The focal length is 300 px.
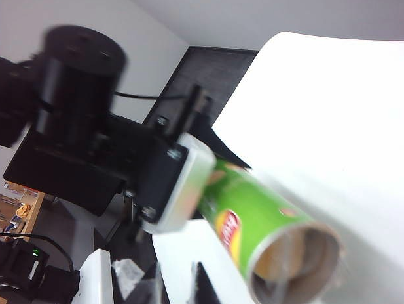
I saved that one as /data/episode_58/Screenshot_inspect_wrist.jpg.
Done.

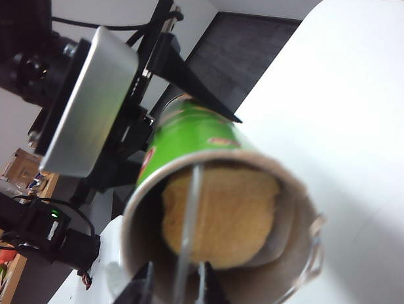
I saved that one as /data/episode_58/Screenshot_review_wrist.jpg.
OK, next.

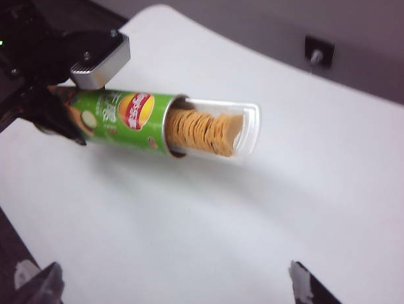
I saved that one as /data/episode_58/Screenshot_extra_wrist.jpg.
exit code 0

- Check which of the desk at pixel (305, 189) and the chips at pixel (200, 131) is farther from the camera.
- The desk.
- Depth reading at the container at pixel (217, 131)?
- The depth is 266 millimeters.
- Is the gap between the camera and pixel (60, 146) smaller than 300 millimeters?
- No.
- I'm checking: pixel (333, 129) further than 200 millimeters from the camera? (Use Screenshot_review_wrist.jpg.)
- Yes.
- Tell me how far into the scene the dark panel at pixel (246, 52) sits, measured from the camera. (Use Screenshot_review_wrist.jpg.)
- 2340 millimeters or so.
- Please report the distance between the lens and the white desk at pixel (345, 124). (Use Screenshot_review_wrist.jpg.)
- 340 millimeters.
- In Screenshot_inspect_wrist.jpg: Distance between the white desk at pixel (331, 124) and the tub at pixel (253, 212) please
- Looks like 196 millimeters.
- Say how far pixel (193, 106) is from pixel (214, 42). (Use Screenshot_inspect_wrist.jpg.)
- Around 2369 millimeters, point to point.
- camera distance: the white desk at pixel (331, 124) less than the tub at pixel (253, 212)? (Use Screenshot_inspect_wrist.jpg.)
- No.
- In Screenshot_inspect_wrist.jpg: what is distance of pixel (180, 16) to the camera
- Pixel (180, 16) sits about 2393 millimeters away.
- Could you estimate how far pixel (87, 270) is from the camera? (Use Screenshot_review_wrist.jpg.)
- Approximately 528 millimeters.
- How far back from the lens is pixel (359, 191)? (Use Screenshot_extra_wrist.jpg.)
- About 339 millimeters from the camera.
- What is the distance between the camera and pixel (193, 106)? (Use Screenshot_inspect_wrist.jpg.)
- 288 millimeters, roughly.
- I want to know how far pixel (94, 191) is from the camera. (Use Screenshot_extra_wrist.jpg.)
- The depth is 430 millimeters.
